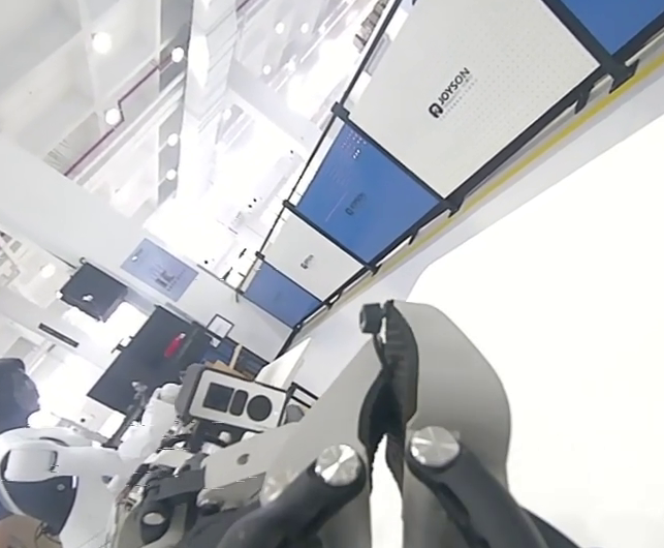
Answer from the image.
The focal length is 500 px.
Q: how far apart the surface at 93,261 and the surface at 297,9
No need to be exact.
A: Looks like 4.6m.
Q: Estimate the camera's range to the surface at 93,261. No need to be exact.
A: I'd estimate 5.7m.
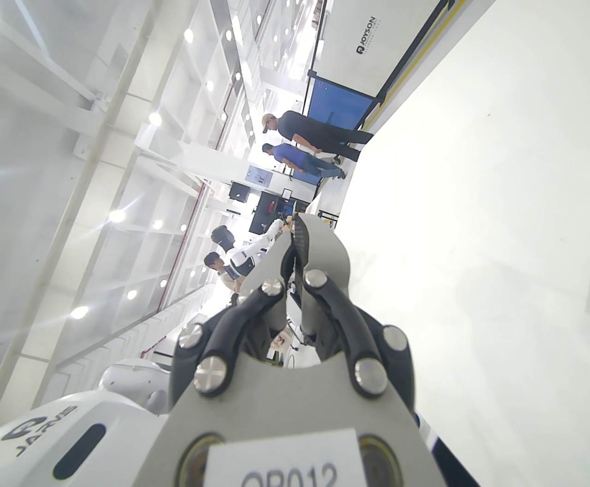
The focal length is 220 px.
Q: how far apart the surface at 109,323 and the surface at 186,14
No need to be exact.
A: Looks like 6.2m.
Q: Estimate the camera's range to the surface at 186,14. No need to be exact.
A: I'd estimate 3.5m.
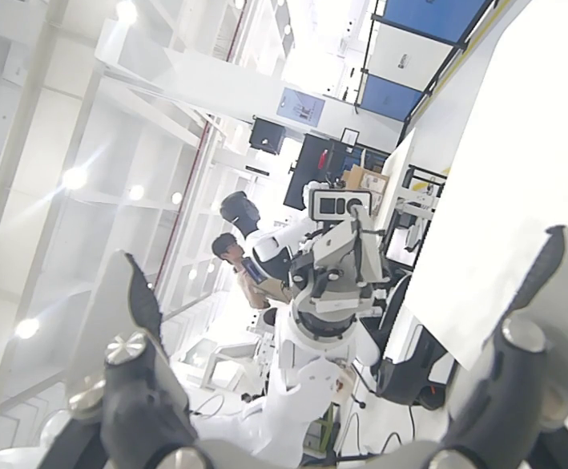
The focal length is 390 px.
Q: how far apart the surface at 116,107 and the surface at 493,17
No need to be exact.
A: Looks like 4.9m.
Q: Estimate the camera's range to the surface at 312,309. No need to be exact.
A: I'd estimate 0.3m.
